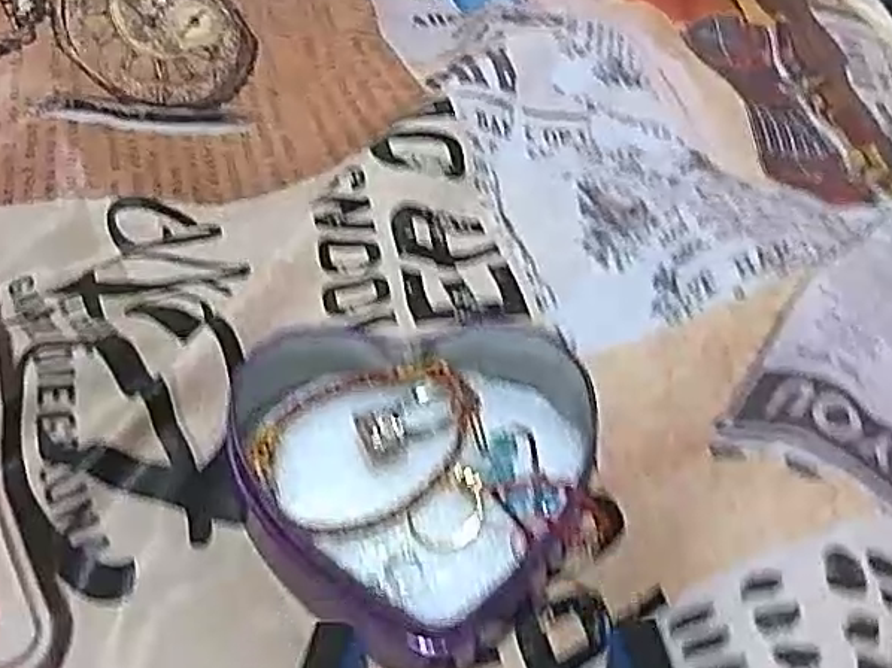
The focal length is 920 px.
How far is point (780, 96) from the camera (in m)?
0.514
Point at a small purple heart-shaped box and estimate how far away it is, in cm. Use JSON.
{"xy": [500, 351], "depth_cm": 26.8}
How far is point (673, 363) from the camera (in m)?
0.296
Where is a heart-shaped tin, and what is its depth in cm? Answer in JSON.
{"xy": [334, 437], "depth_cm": 24.7}
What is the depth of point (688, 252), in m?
0.324
